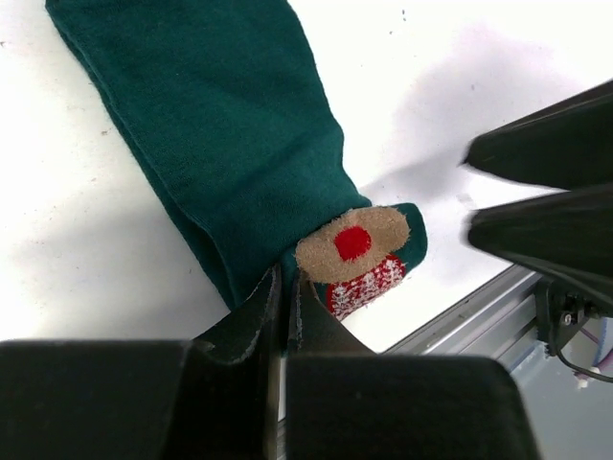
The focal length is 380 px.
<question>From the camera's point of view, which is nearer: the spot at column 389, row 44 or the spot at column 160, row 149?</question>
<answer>the spot at column 160, row 149</answer>
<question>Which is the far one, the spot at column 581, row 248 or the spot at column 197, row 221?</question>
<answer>the spot at column 197, row 221</answer>
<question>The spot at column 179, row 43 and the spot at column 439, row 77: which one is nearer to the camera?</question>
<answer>the spot at column 179, row 43</answer>
